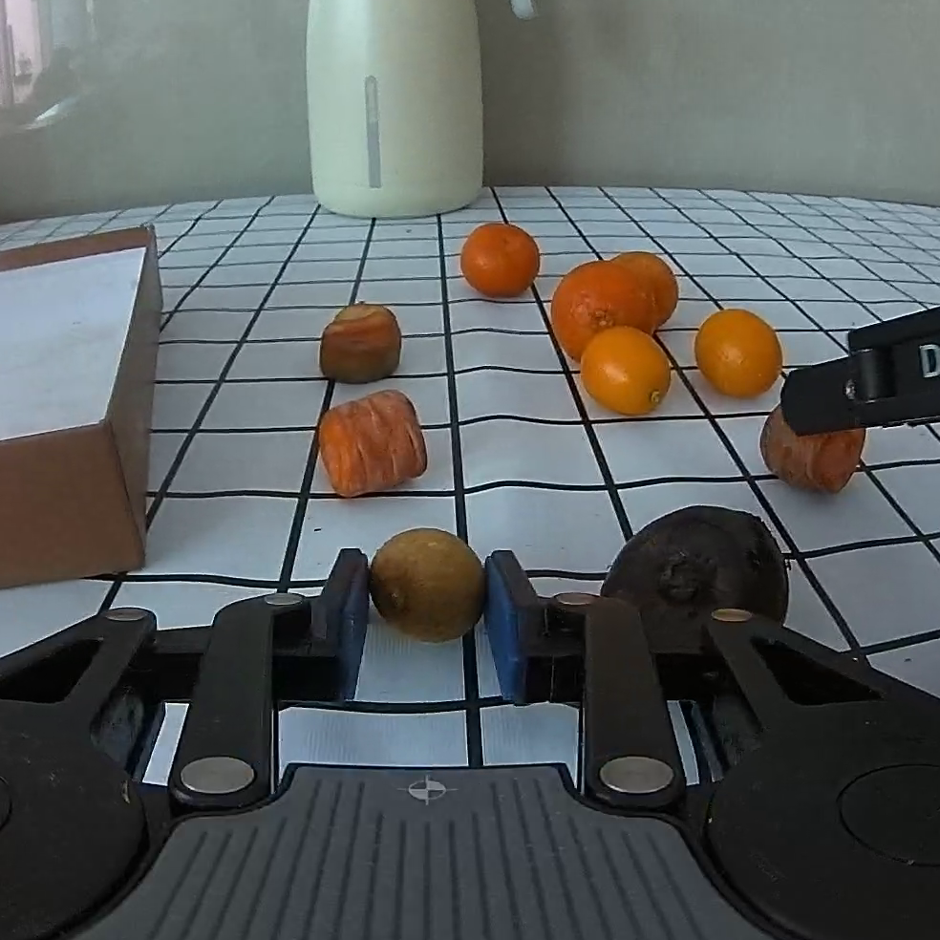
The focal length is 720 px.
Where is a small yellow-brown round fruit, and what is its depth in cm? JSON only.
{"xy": [428, 585], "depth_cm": 13.8}
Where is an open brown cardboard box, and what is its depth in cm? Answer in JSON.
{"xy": [112, 425], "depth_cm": 16.6}
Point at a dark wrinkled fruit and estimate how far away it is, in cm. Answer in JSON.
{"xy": [694, 574], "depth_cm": 13.8}
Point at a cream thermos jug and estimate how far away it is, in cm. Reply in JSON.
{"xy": [396, 43], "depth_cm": 44.9}
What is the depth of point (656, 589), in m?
0.141
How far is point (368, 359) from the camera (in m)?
0.275
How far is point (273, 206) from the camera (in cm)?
55.8
